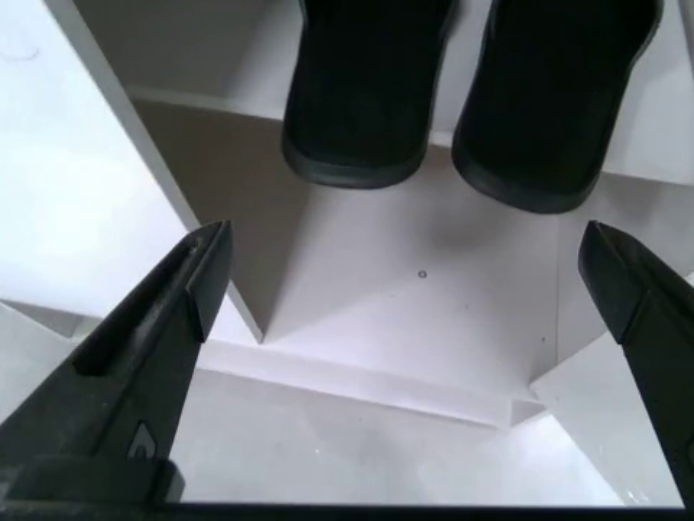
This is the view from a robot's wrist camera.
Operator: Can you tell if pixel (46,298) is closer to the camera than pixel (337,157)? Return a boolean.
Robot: False
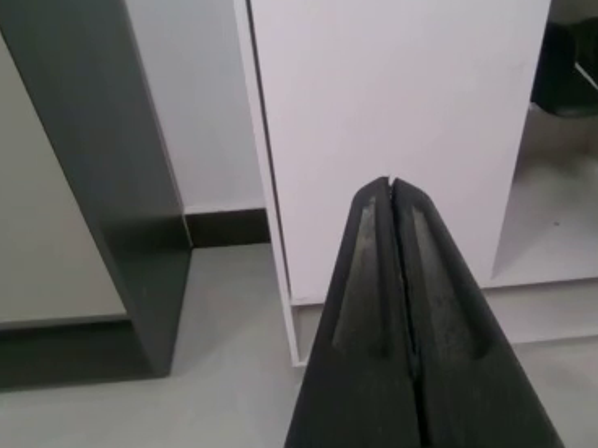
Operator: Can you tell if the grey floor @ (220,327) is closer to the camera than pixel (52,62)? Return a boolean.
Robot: False
